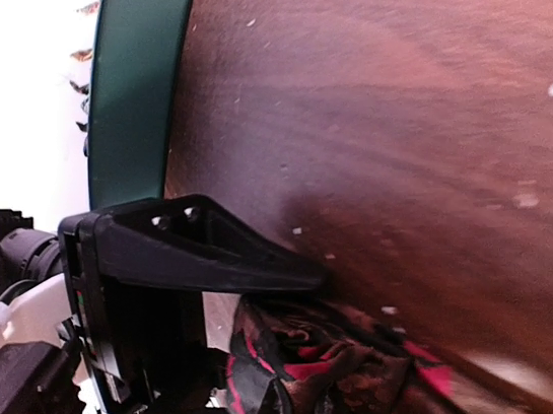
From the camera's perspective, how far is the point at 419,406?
8.8cm

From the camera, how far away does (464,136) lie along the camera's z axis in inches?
2.98

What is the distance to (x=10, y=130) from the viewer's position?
53.6 cm

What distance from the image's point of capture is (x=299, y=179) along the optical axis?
5.49 inches

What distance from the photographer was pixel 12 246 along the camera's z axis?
0.170 meters

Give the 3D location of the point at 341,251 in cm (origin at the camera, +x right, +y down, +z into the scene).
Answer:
(2.3, 1.6, 12.0)

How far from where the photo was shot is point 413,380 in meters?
0.091

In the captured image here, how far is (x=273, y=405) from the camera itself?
0.075 meters

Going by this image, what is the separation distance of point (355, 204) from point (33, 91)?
2.237 feet

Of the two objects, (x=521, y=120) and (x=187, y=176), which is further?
(x=187, y=176)

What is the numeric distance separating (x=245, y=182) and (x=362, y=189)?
0.089 m

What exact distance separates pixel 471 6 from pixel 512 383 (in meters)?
0.096

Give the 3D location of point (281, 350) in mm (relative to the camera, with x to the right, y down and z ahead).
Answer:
(1, 40, 90)

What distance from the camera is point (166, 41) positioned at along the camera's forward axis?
0.283m

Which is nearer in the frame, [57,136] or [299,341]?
[299,341]

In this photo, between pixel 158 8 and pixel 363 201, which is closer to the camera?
pixel 363 201

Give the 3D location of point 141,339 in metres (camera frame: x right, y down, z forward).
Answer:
(-0.059, 0.057, 0.134)

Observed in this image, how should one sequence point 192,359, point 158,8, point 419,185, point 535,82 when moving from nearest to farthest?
point 535,82
point 419,185
point 192,359
point 158,8

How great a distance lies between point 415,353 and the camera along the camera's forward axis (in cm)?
9.1

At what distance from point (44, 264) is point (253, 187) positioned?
120 mm

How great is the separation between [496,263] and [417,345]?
0.037m

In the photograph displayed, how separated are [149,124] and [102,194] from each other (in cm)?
8.8

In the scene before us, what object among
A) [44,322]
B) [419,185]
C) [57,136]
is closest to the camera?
[419,185]
